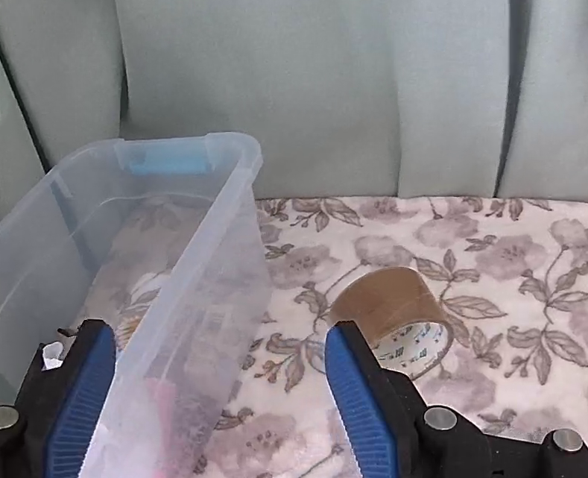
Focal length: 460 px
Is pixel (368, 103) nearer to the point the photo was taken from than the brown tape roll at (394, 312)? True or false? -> false
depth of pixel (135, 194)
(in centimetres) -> 43.4 centimetres
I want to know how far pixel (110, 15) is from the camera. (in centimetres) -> 37.6 centimetres
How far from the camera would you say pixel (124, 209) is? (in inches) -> 17.7 inches
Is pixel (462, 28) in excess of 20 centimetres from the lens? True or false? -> true
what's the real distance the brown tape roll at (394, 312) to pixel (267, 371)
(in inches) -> 5.3 inches
